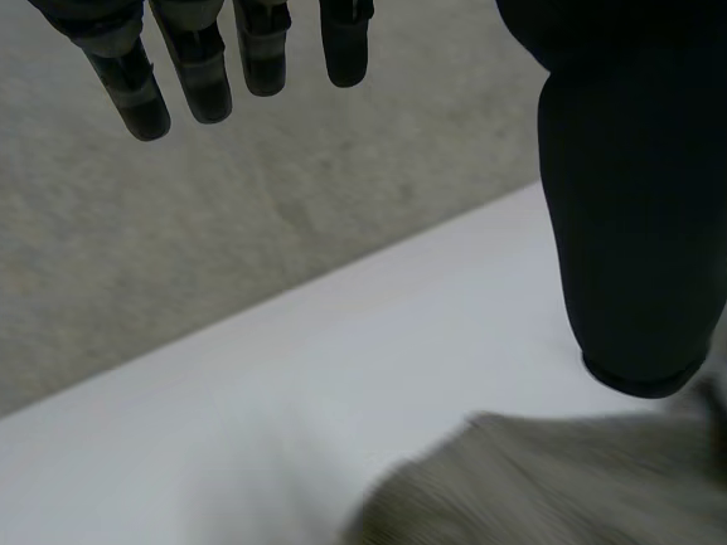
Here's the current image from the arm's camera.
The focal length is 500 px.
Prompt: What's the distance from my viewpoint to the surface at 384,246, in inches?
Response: The depth is 30.5 in.

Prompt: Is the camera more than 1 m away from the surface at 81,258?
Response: no

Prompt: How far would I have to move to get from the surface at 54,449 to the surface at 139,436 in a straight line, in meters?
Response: It's about 0.096 m.

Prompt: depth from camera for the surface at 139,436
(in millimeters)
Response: Estimated at 499 mm.

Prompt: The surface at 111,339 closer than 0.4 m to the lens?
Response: no

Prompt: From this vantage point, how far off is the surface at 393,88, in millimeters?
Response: I'd say 724 mm.

